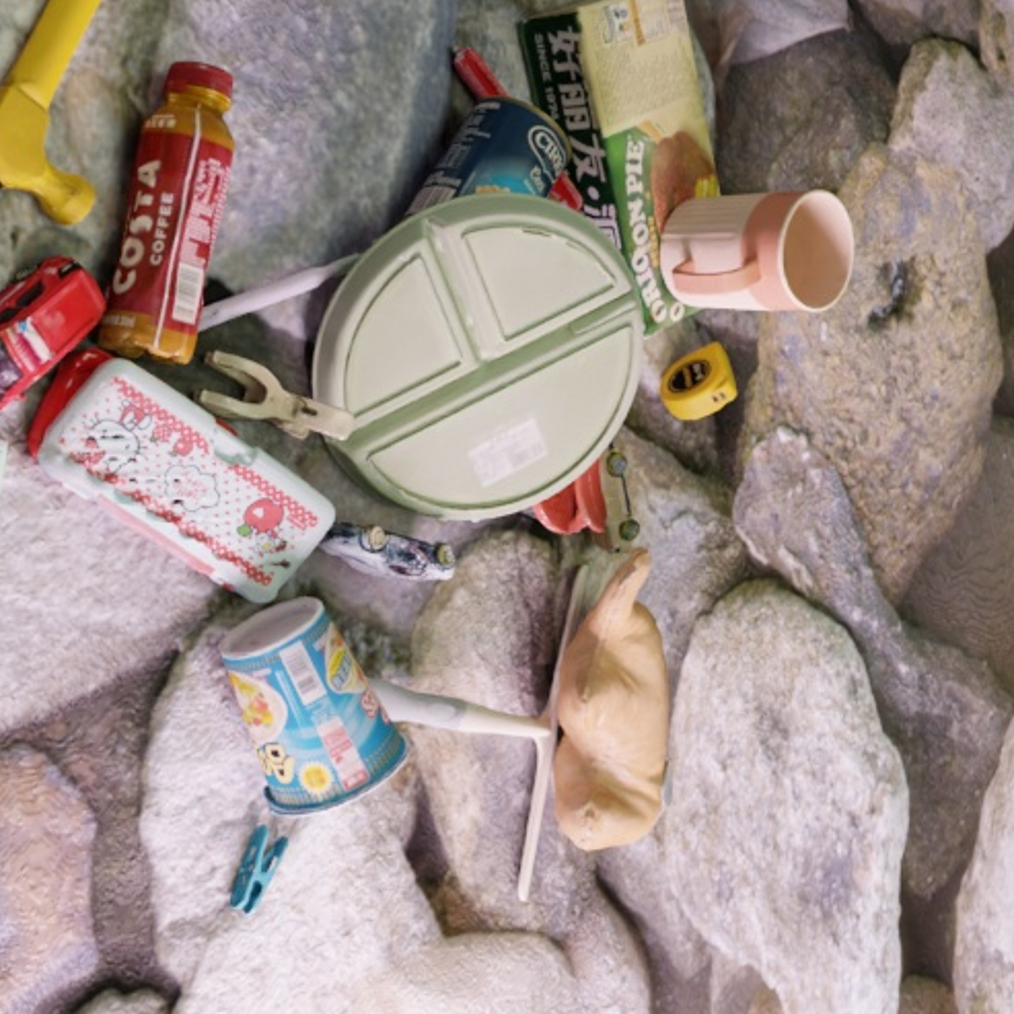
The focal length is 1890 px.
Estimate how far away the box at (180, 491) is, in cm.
112.2
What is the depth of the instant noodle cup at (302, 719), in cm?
117.3
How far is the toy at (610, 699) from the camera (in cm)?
133.5
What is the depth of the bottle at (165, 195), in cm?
111.1
